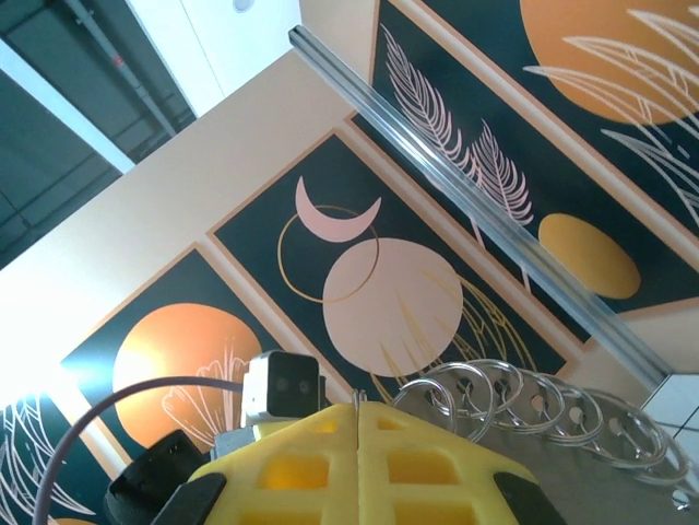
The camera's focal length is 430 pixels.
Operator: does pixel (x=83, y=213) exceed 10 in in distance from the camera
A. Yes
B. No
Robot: A.
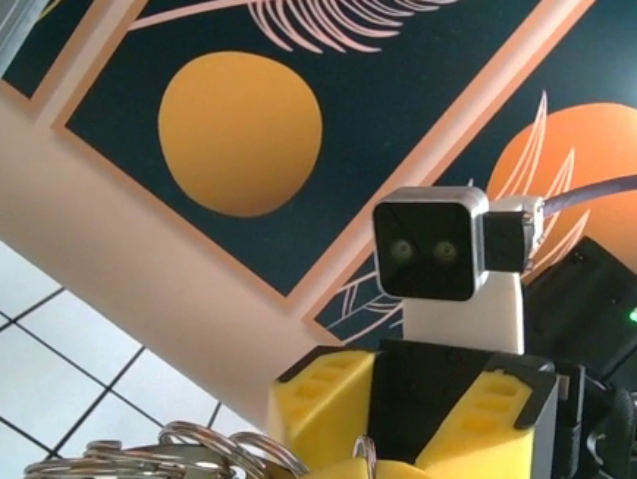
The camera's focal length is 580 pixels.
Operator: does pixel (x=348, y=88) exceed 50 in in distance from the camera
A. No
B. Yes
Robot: A.
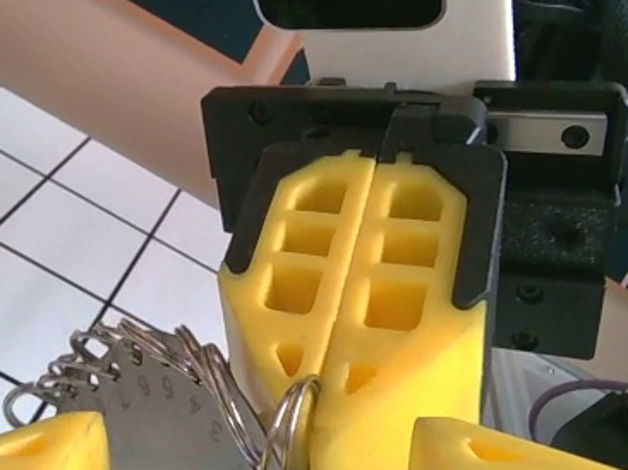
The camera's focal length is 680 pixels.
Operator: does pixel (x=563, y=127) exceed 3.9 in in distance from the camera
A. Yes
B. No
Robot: A.
